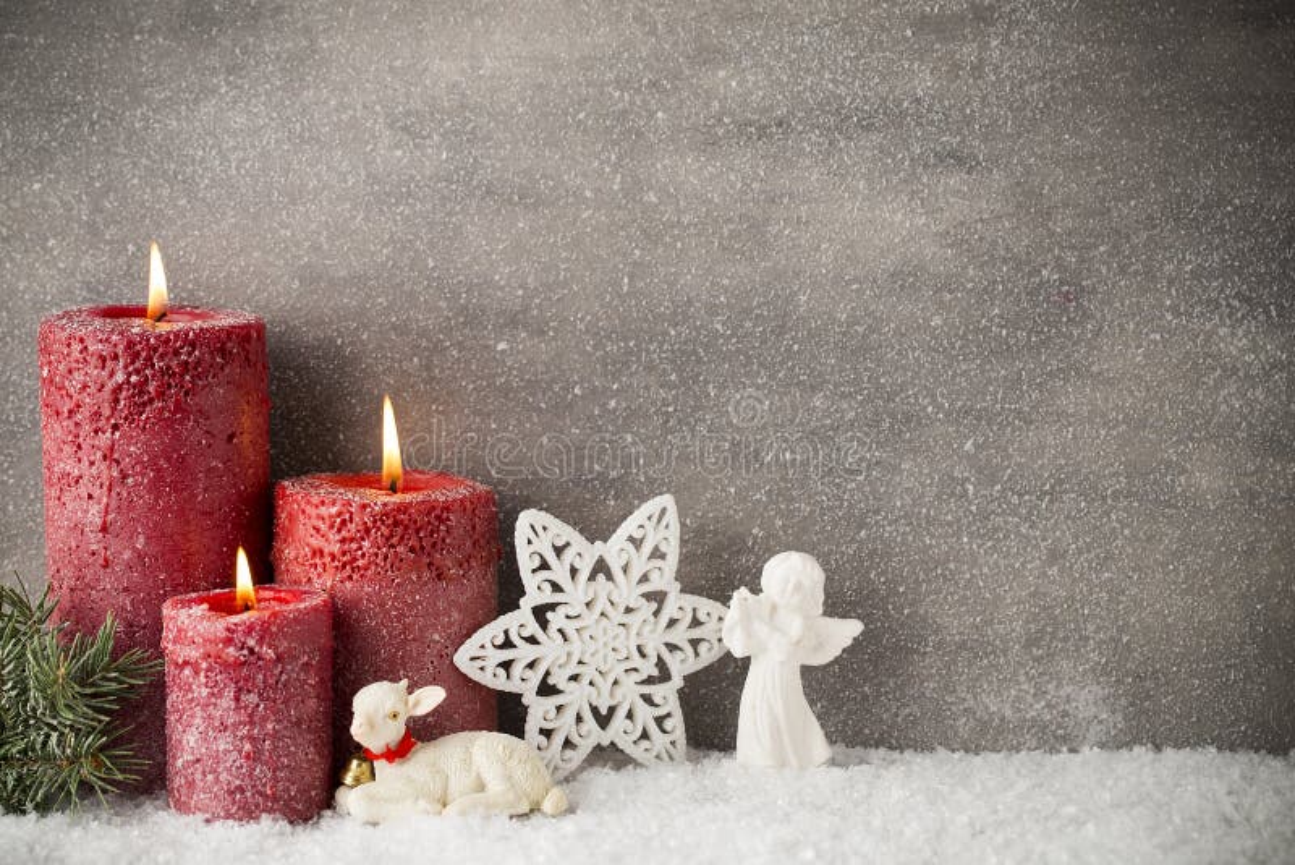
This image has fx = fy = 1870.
1. How far is the white lamb figurine seen at (439, 765) from me, looking through this camera? I need it in cm. No need to be exact. Don't use digits.
Fifty-five centimetres.
2. From this vantage point, how far off is the candle top rim seen at (141, 323)? I need it in cm. No need to be exact. Don't use digits.
Fifty-seven centimetres.
3. For a two-finger grasp, how wide is the white snowflake ornament seen at (598, 639)? I need it in cm. No need to be exact. Don't use digits.
Nine centimetres.
4. distance the candle flame seen at (390, 447) and the candle top rim seen at (141, 323)
I need it in cm. No need to be exact. Don't use digits.
Eight centimetres.
5. How long is the candle top rim seen at (141, 323) in actual size? I need it in cm. No need to be exact. Don't use digits.
Seven centimetres.
6. I'm curious how long the white lamb figurine seen at (439, 765) is. I need it in cm. No need to be exact. Don't use digits.
Seven centimetres.
